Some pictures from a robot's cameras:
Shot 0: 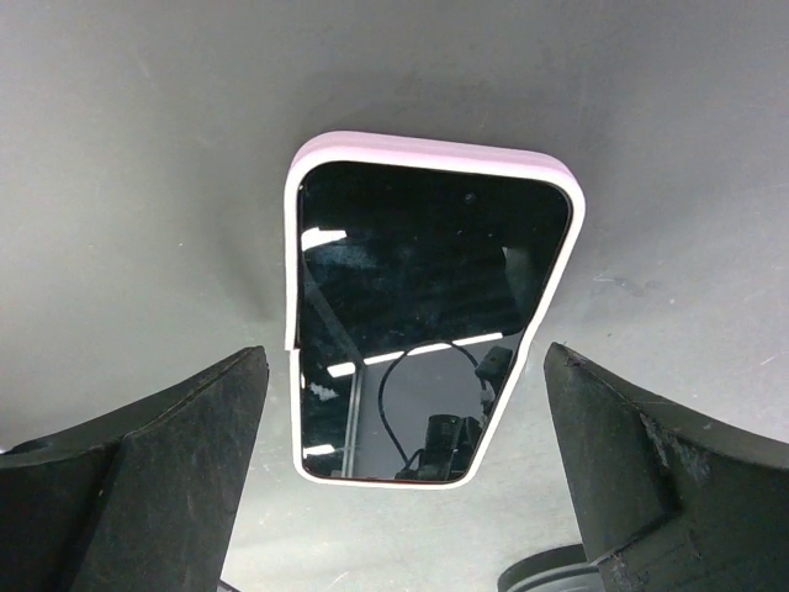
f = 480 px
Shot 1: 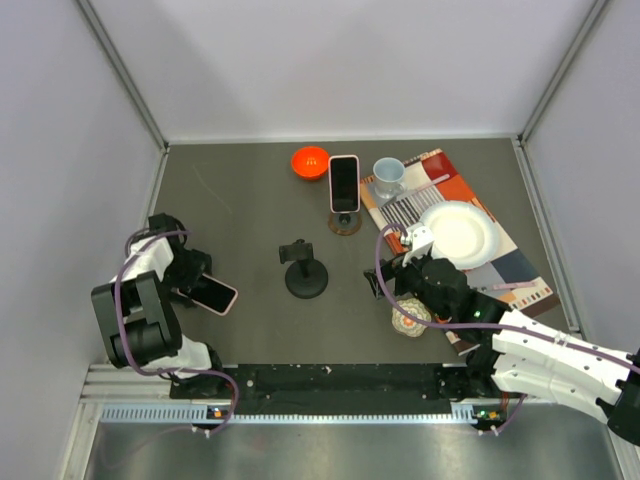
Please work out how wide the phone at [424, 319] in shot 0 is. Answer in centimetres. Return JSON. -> {"result_cm": 7.7}
